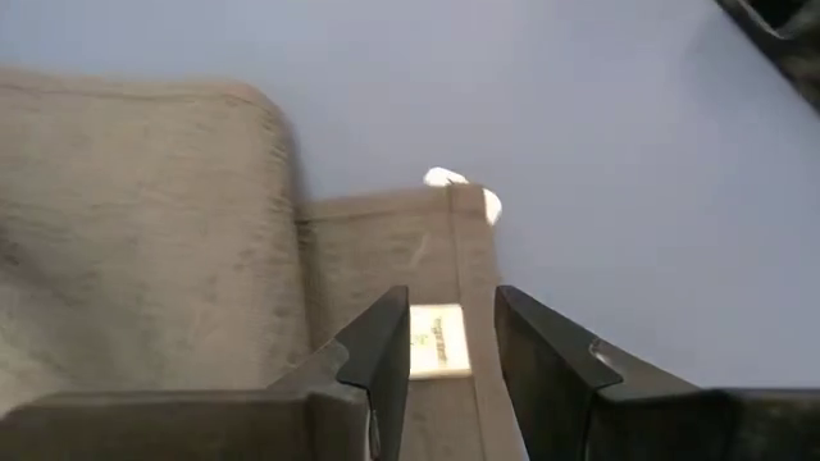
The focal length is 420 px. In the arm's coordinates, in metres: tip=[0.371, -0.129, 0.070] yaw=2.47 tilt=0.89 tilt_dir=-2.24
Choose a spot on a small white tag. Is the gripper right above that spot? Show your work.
Small white tag: pixel (438, 342)
Going straight down, the gripper lands at: (443, 359)
Offset right in the picture ~ -0.002 m
Offset up in the picture ~ 0.005 m
Picture right, in the arm's axes = (cos(yaw), sin(yaw)) = (cos(2.47), sin(2.47)) = (-0.783, 0.622)
Picture up, in the arm's axes = (-sin(yaw), cos(yaw)) = (-0.622, -0.783)
Move = offset right * picture right + offset up * picture up = -0.002 * (-0.783, 0.622) + 0.005 * (-0.622, -0.783) = (-0.002, -0.005) m
Target = tip + move = (0.371, -0.129) + (-0.002, -0.005) = (0.369, -0.134) m
Length of the move = sqrt((-0.002)**2 + (-0.005)**2) = 0.005 m
Lined up (within 0.02 m)? 0.005 < 0.02, so yes
